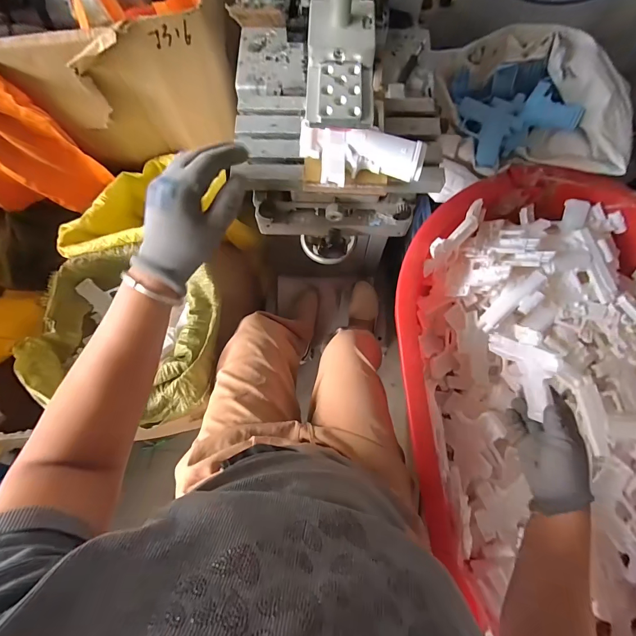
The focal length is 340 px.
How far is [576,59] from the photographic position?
2.070 feet

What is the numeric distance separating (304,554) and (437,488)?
382 millimetres

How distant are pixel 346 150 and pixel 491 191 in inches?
17.48

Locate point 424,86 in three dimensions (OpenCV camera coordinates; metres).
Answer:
(0.156, -0.340, 0.502)

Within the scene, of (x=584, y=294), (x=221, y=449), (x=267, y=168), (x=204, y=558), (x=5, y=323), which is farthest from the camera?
(x=5, y=323)

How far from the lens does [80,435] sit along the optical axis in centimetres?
30.8

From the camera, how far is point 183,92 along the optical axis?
2.254 feet

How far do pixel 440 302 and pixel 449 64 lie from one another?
0.471 metres

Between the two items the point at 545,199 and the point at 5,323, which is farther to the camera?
the point at 5,323

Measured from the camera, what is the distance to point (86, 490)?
325 millimetres

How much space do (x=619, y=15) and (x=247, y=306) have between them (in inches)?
55.46

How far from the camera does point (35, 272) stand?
96.4 cm

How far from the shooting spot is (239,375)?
62.2 centimetres

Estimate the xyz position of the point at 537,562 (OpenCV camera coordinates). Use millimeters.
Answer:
(247, 275, 385)

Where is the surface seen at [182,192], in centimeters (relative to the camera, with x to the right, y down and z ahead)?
(-11.9, -11.0, 30.2)

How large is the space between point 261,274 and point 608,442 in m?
0.954

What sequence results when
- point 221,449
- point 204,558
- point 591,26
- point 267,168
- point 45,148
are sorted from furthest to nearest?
point 591,26 > point 45,148 > point 221,449 > point 267,168 > point 204,558

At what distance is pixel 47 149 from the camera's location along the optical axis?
74.5 cm

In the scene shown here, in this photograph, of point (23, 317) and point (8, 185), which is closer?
point (8, 185)

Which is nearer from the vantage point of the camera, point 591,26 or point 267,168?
point 267,168

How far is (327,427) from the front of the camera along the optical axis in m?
0.578

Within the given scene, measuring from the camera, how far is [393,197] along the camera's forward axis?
407 mm

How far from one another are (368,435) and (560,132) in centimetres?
69.8
